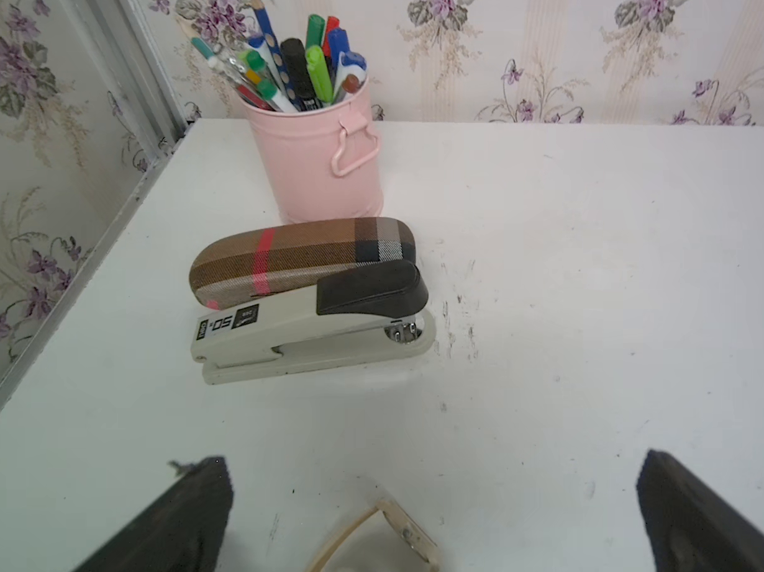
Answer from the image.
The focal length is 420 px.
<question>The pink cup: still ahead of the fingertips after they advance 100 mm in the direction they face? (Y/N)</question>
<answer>Y.</answer>
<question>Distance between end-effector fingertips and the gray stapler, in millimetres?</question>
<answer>176 mm.</answer>
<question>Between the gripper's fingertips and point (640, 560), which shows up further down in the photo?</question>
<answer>In the photo, point (640, 560) appears further down.</answer>
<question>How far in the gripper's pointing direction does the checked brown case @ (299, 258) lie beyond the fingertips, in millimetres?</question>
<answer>I'd say 185 mm.</answer>
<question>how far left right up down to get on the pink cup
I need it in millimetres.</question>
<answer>Correction is 83 mm to the left and 1 mm up.</answer>
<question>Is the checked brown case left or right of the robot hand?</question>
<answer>For the checked brown case, it's left.</answer>
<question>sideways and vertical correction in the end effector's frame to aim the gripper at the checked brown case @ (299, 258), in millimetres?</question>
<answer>In the gripper frame, pointing the fingers straight at the checked brown case @ (299, 258) calls for a shift of 93 mm to the left and 51 mm down.</answer>
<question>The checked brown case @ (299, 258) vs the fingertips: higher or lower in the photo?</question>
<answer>In the photo, the checked brown case @ (299, 258) appears higher than the fingertips.</answer>
